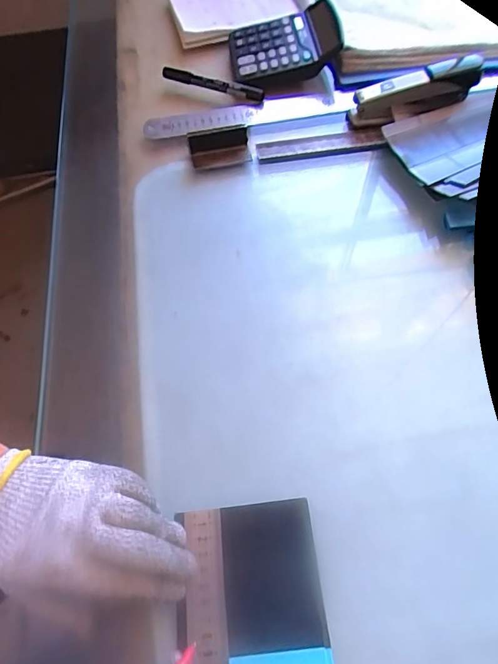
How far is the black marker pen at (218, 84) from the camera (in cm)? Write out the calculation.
Opposite edges: (162, 70), (264, 97)
Physical span parallel to the image plane ≈ 14.2 cm
Apparent span = √((264 − 162)² + (97 − 70)²) = 106 px
Focal length ≈ 430 px
Distance = focal length × physical span / apparent span = 430 × 14.2 / 106 = 57.6 cm
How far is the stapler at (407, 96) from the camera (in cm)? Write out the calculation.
Opposite edges: (347, 113), (483, 71)
Physical span parallel to the image plane ≈ 17.5 cm
Apparent span = √((483 − 347)² + (113 − 71)²) = 142 px
Distance = focal length × physical span / apparent span = 430 × 17.5 / 142 = 53.0 cm
